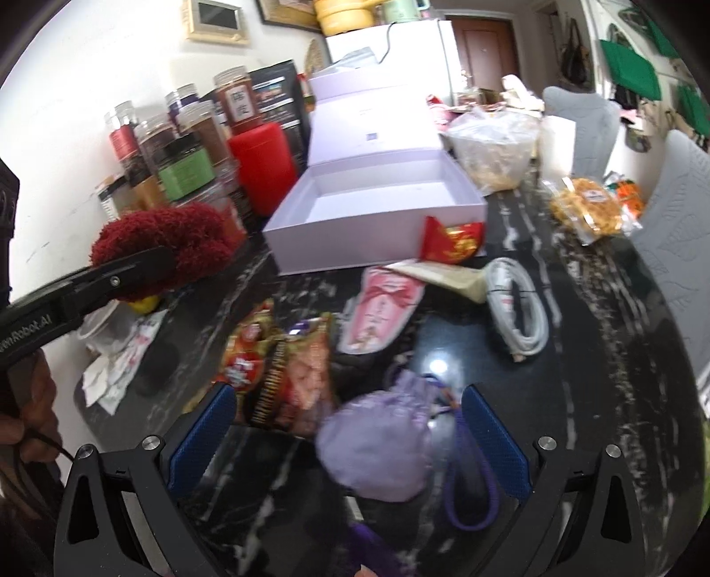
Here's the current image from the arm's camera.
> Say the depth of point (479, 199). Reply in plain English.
0.229m from the camera.
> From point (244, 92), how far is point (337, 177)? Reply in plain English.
roughly 0.219m
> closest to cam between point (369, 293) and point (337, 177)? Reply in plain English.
Point (369, 293) sits closer.
